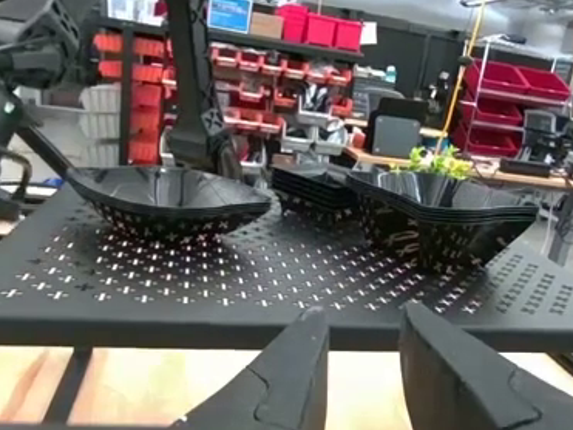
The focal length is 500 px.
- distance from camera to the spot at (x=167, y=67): 7.9 feet
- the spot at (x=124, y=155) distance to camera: 8.1 feet
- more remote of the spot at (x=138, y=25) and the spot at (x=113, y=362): the spot at (x=138, y=25)
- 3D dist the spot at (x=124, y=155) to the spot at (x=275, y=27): 3.1 feet
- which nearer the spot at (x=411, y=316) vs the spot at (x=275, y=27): the spot at (x=411, y=316)
